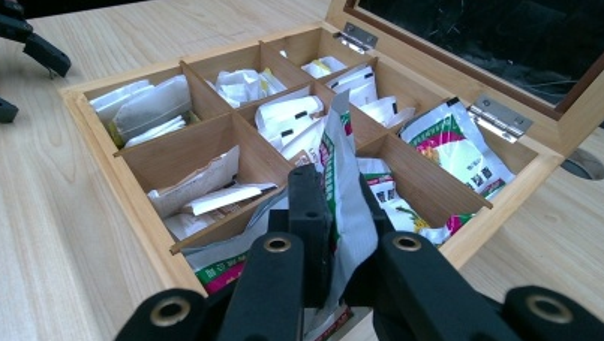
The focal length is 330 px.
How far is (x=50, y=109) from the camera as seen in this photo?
299mm

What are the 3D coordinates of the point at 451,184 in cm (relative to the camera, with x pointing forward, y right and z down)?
(18.2, 8.3, 0.8)

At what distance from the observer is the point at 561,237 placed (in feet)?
0.840

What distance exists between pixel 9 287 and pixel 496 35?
35.0cm

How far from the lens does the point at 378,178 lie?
198 mm

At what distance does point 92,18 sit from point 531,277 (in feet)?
1.841

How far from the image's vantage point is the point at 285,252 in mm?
66

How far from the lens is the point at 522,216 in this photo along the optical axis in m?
0.266

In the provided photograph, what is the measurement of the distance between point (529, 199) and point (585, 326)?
10.86 inches

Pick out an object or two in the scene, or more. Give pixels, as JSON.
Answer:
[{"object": "silver-and-green foil tea sachet", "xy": [337, 184]}]

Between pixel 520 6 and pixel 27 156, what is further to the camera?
pixel 27 156

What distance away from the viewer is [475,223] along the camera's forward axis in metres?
0.162

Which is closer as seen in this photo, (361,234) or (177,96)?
(361,234)

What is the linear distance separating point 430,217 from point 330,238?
0.461 feet

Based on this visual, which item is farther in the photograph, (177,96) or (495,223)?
(177,96)

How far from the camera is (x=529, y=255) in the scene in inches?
9.51

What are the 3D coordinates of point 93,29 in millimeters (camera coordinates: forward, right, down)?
(411, -269, -183)

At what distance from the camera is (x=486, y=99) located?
0.231 m
